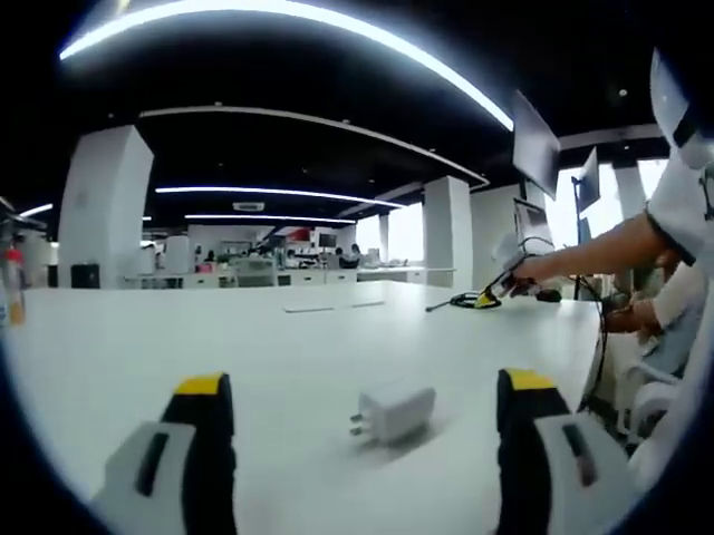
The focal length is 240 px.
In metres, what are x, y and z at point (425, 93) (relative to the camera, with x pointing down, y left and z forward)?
(-2.003, -0.745, 2.107)

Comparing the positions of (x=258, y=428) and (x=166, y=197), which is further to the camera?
(x=166, y=197)

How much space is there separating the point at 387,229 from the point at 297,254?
256.9cm

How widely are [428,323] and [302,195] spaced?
554.5cm

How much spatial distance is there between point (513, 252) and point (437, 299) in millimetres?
334

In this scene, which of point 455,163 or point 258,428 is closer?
point 258,428

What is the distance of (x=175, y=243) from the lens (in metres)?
1.879

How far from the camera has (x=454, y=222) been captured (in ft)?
14.246

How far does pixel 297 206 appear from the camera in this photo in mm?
6001

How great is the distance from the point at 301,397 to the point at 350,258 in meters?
3.613

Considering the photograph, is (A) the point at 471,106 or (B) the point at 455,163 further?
(B) the point at 455,163

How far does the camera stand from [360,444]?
0.433 feet

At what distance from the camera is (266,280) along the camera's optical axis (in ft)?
6.861

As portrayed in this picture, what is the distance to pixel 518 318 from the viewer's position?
430 mm

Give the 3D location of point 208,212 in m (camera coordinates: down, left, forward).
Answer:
(-1.426, 4.062, 5.172)

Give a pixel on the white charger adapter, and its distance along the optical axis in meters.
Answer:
[391,414], 0.128 meters

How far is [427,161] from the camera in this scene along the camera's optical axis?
12.732 ft

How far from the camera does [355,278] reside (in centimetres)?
290.9
